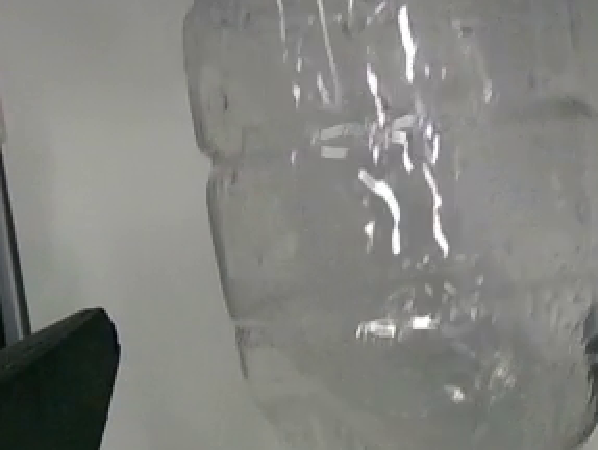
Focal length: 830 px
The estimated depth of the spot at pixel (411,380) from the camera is 4.4 inches.
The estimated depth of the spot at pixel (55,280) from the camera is 17.6 inches.
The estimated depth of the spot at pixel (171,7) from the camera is 20.4 inches.
